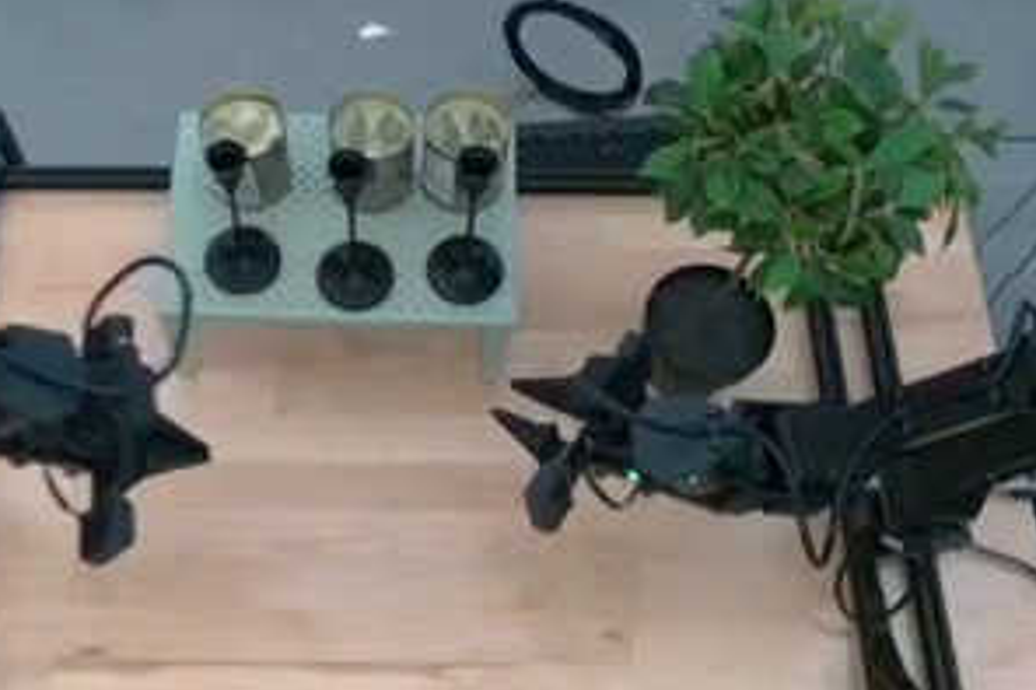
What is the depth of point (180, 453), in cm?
83.3
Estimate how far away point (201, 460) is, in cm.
84.8
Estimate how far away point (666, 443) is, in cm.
77.0
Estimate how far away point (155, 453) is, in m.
0.81
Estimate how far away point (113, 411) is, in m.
0.74
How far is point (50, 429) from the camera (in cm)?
75.4
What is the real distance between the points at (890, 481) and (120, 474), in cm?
61.9
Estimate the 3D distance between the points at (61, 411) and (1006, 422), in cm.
62.9
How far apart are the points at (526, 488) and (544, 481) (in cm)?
1.4
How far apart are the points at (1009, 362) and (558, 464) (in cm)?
30.9
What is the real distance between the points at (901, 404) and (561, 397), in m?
0.26
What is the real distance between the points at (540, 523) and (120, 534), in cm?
31.7
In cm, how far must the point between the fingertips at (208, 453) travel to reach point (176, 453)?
3.7
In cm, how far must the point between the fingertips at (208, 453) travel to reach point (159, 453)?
5.5
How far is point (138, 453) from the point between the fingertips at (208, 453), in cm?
7.6
